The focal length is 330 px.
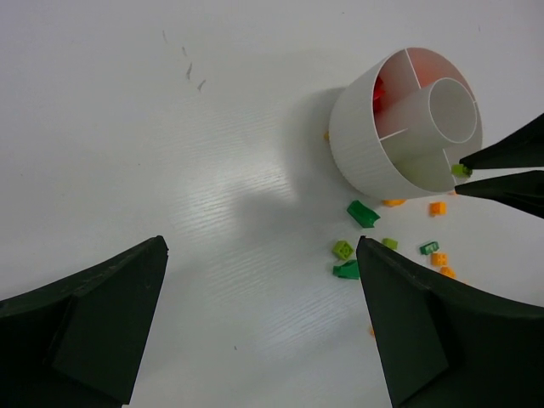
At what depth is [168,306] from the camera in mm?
298

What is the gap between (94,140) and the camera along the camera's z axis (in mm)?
289

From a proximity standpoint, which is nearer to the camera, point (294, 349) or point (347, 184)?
point (294, 349)

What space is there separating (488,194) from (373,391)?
25.5 centimetres

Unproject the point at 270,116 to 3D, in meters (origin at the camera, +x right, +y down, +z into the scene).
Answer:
(-0.005, -0.095, 0.360)

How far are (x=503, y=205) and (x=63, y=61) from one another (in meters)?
0.58

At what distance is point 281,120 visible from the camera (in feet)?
1.20

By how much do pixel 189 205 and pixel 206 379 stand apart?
0.16m

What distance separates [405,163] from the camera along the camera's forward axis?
369 mm

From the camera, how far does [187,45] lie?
0.33m

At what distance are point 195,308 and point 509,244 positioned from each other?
0.46 metres

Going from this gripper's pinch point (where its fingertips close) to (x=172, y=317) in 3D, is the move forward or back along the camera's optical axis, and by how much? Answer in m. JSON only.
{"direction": "forward", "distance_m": 0.149}

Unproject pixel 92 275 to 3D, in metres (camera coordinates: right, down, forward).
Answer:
(-0.055, 0.021, 0.099)

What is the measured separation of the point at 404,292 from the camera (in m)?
0.10

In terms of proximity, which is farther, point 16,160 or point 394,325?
point 16,160

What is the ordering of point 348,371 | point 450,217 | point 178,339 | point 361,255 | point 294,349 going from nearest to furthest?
1. point 361,255
2. point 178,339
3. point 294,349
4. point 348,371
5. point 450,217

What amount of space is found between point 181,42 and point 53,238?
21.6cm

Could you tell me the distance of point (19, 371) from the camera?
0.07 m

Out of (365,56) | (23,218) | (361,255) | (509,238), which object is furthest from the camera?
(509,238)

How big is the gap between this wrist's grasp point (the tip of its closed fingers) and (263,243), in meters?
0.19

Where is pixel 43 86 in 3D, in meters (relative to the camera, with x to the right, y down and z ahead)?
(-0.195, -0.100, 0.278)

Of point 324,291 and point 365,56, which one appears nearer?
point 324,291

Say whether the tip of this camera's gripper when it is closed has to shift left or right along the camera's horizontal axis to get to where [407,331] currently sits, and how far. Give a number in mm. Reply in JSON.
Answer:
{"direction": "right", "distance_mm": 45}

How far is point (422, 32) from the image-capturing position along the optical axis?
468mm

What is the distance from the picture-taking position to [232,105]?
343 mm

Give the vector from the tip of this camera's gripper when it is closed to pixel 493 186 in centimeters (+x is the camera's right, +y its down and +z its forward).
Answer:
(16.7, -3.2, 9.4)

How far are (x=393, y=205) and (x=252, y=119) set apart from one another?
202 mm
